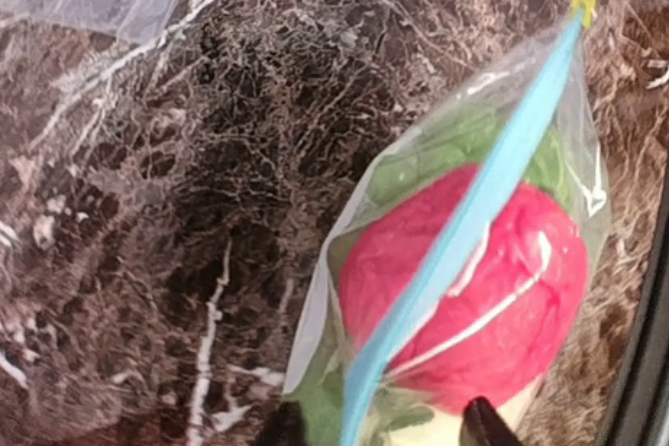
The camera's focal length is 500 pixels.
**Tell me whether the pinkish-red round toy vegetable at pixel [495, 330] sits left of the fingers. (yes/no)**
No

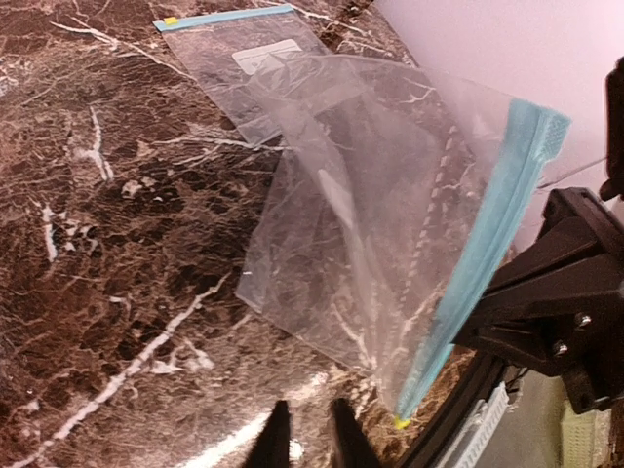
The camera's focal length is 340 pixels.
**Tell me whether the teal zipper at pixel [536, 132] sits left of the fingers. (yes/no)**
No

